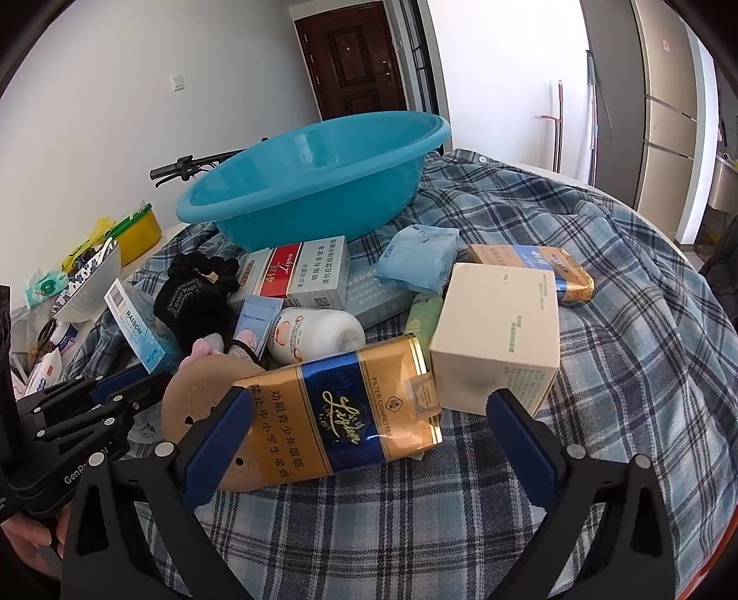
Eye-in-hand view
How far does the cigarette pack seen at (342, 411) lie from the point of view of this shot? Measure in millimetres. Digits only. 111
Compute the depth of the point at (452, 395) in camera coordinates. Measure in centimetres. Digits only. 13.1
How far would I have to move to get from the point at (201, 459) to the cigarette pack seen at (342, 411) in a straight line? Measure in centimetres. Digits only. 6.1
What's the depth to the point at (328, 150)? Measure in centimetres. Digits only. 41.7
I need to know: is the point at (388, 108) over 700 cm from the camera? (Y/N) N.
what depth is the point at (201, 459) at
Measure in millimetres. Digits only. 64
